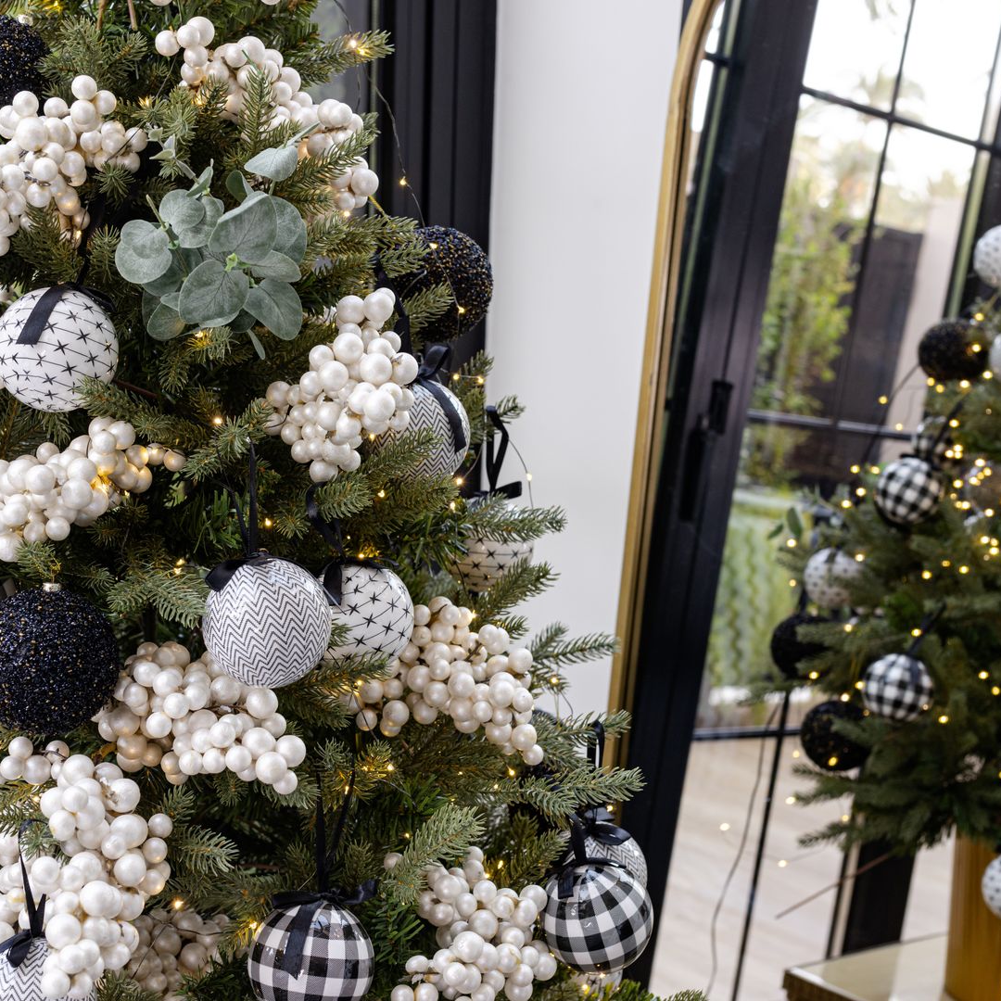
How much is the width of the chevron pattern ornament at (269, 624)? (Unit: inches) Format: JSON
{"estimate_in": 3.6}
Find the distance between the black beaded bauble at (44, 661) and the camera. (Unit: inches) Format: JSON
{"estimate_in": 41.8}
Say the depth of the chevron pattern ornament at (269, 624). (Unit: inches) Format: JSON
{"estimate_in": 41.9}
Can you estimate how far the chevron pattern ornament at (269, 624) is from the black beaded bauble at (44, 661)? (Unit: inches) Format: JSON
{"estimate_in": 6.4}
